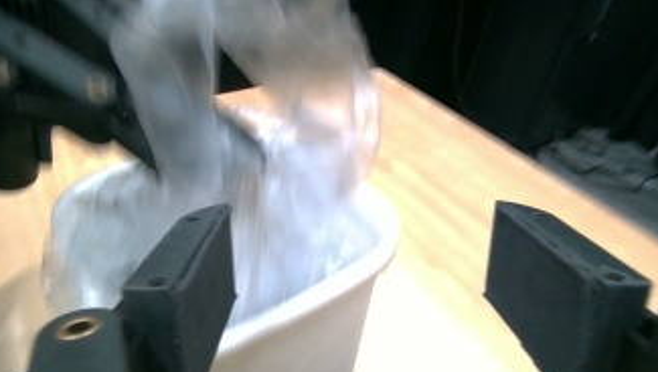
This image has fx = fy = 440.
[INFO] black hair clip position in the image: Not in view
[INFO] tub (x, y): (302, 328)
[INFO] pixel (499, 330) depth from viewpoint: 0.350m
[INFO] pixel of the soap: Not in view
[INFO] pixel (67, 178) camera distance: 0.439m
